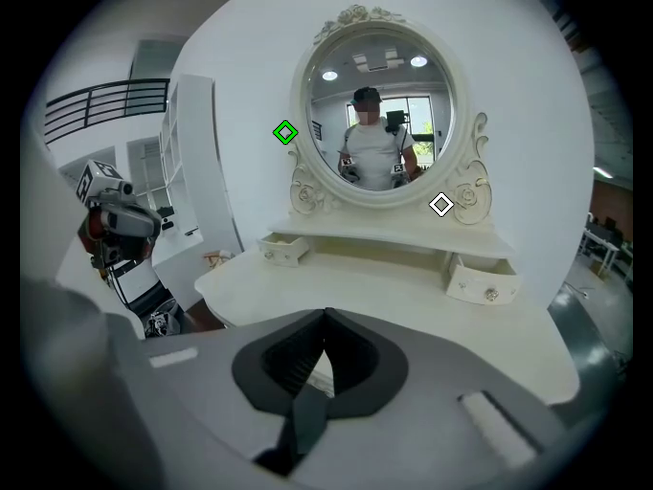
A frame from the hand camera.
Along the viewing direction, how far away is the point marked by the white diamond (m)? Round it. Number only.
0.34

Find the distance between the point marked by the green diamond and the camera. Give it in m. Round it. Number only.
0.50

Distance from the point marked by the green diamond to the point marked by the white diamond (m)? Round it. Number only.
0.63

